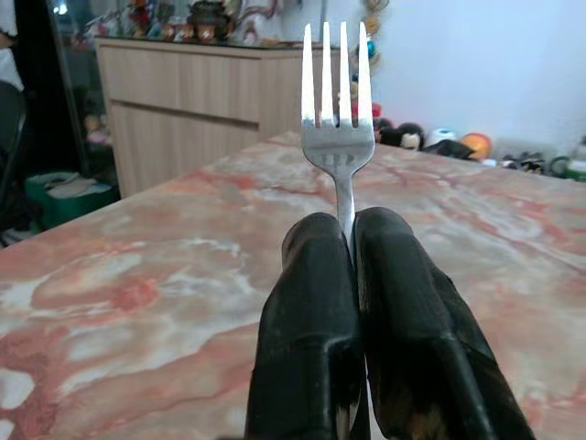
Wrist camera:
Question: Camera-wise, pixel (38, 363) or the fork at (339, 145), which is closer? Tell me briefly.
Answer: The fork at (339, 145), it seems.

Question: Which has the lower depth value, pixel (263, 247) or pixel (72, 426)? Answer in a sentence.
Answer: That's pixel (72, 426).

Question: So how far away from us is pixel (221, 122) in this picture? Tell me briefly.
Answer: 38.3 in or so.

Question: From this vantage point, how far off is pixel (39, 264)? Tell me briefly.
Answer: Maybe 13.5 in.

